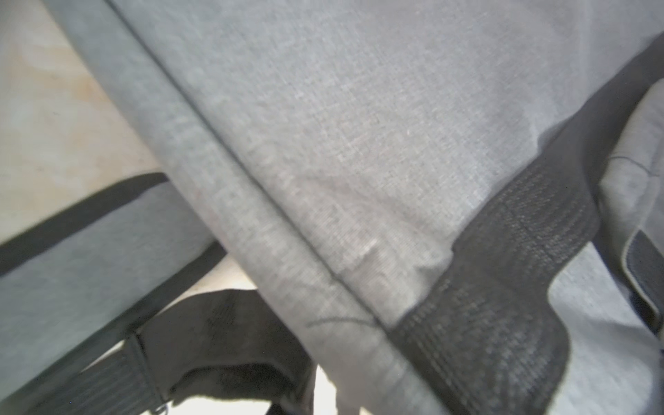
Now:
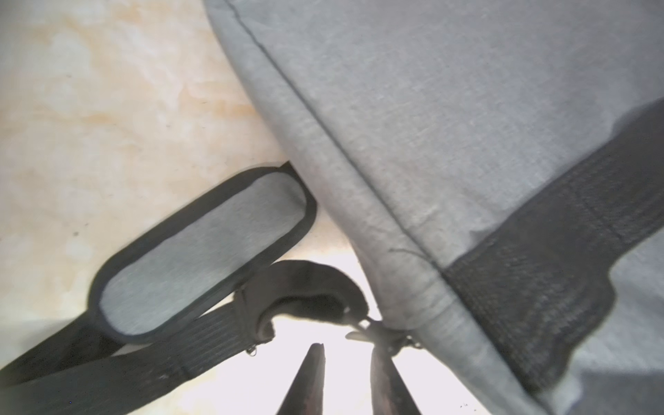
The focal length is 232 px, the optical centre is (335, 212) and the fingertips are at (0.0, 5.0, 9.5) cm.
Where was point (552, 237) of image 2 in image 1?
[495, 264]
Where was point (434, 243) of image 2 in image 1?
[374, 295]
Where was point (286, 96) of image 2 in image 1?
[147, 80]
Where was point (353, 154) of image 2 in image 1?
[255, 171]
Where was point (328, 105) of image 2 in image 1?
[217, 95]
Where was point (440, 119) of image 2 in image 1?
[374, 127]
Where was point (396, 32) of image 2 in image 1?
[319, 15]
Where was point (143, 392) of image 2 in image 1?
out of view
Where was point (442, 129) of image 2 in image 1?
[377, 139]
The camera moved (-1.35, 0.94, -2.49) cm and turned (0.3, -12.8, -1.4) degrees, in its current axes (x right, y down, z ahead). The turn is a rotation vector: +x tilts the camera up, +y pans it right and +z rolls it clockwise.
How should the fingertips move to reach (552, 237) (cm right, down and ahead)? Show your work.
In image 1: (495, 264)
Lens distortion: small
Without the rotation = (495, 264) rotated by (-0.3, 12.8, 1.4) degrees = (586, 282)
Parallax in y = 282 - 237 = 45 px
Pixels from centre = 282 - 212 = 70 px
Depth = (focal length × move down - pixels from centre × move ahead) / parallax = (232 × 0.94 - 70 × (-2.49)) / 45 = (218.08 - (-174.3)) / 45 = 392.38 / 45 = 8.7 cm
Right of the camera = (x - centre x) × depth / focal length = (552 - 335) × 8.7 / 232 = 8.1 cm
Down from the camera = (y - centre y) × depth / focal length = (237 - 212) × 8.7 / 232 = 0.9 cm
From the fingertips = (right, down, depth) - fingertips = (8.1, 0.9, 8.7) - (0.0, 5.0, 9.5) = (8.1, -4.1, -0.8) cm
Is that point where the fingertips would close? no
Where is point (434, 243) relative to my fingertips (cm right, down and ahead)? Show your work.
In image 1: (374, 295)
Lens distortion: small
Without the rotation = (374, 295) rotated by (-0.3, 12.8, 1.4) degrees = (428, 303)
Parallax in y = 303 - 243 = 60 px
Pixels from centre = 303 - 212 = 91 px
Depth = (focal length × move down - pixels from centre × move ahead) / parallax = (232 × 0.94 - 91 × (-2.49)) / 60 = (218.08 - (-226.59)) / 60 = 444.67 / 60 = 7.4 cm
Right of the camera = (x - centre x) × depth / focal length = (434 - 335) × 7.4 / 232 = 3.2 cm
Down from the camera = (y - centre y) × depth / focal length = (243 - 212) × 7.4 / 232 = 1.0 cm
From the fingertips = (right, down, depth) - fingertips = (3.2, 1.0, 7.4) - (0.0, 5.0, 9.5) = (3.2, -4.0, -2.1) cm
Is that point where the fingertips would close? no
